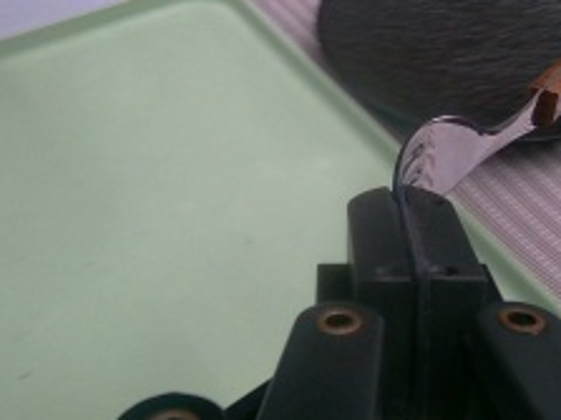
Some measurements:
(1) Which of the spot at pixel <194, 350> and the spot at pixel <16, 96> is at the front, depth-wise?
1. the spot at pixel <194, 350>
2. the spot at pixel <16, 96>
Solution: 1
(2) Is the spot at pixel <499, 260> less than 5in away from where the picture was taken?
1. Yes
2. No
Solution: 2
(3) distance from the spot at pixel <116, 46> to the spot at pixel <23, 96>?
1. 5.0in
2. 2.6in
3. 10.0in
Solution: 2
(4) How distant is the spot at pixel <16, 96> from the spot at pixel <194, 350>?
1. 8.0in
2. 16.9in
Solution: 1
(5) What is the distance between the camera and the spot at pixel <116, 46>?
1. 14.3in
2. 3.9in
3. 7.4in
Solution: 1
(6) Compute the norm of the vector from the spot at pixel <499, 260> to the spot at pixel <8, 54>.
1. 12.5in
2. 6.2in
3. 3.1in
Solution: 1
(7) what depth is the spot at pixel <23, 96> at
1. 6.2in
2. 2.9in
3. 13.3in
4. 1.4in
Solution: 3
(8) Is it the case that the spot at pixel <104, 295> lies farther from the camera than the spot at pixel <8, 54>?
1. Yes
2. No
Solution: 2
